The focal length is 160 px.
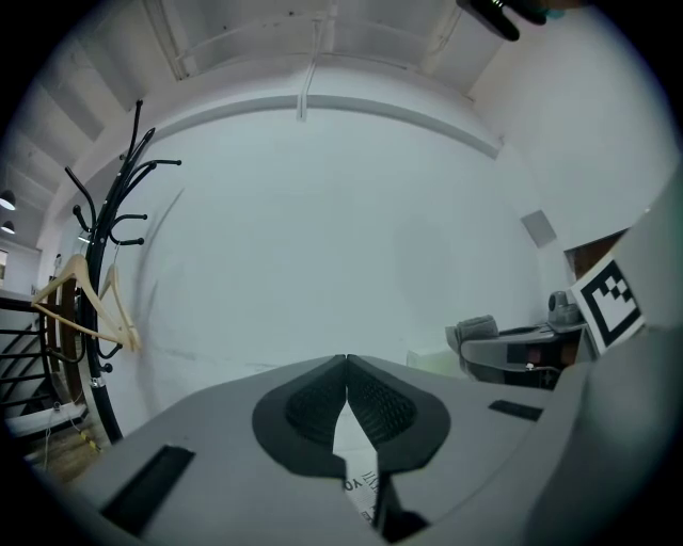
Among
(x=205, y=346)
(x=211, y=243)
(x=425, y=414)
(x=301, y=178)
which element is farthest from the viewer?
(x=301, y=178)

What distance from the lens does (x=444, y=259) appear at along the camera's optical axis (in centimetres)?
49.5

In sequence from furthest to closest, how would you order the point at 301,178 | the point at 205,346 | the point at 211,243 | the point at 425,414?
the point at 301,178 > the point at 211,243 > the point at 205,346 > the point at 425,414

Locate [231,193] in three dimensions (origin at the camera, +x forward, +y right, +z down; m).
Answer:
(0.451, -0.384, -0.275)

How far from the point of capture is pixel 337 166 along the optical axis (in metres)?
0.52

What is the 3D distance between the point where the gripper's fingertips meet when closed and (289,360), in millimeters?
358

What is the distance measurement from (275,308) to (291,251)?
164 mm

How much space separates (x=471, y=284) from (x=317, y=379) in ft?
2.07

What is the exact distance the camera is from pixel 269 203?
46.0 centimetres

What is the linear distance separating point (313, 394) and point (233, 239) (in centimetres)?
50.4

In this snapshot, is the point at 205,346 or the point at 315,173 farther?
the point at 315,173

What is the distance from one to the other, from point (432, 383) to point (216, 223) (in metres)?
0.62

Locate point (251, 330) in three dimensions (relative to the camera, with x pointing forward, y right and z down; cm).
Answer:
(38.7, -24.8, 15.1)

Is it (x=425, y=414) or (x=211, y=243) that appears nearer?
(x=425, y=414)

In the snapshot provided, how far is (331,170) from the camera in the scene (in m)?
0.51

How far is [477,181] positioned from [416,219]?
0.53 meters

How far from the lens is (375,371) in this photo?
0.08 meters

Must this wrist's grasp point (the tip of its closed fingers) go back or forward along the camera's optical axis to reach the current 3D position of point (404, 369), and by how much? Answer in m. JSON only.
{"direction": "back", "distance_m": 0.027}

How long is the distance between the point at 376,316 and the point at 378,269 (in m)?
0.13

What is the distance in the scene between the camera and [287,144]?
0.52 meters

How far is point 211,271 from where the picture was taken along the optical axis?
0.40 meters

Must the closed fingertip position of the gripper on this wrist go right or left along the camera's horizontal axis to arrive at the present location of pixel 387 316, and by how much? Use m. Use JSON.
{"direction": "right", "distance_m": 0.116}

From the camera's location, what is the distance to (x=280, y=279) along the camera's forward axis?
42.1 cm

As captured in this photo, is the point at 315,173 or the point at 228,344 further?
the point at 315,173

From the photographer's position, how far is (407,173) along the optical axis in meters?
0.55

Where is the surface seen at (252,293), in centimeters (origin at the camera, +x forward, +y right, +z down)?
(40.5, -24.9, 5.4)

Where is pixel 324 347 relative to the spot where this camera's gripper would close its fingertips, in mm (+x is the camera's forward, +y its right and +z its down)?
(291, -57, 140)
